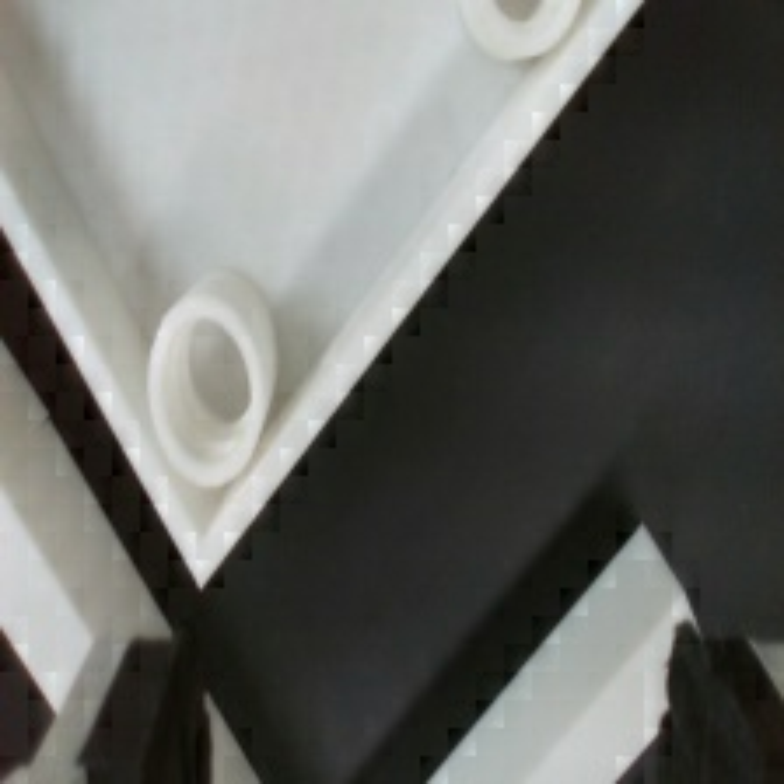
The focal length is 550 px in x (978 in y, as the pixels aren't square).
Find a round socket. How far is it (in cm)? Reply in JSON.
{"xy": [211, 369], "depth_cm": 18.8}
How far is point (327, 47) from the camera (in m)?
0.173
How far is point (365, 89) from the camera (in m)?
0.175
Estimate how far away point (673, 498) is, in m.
0.205
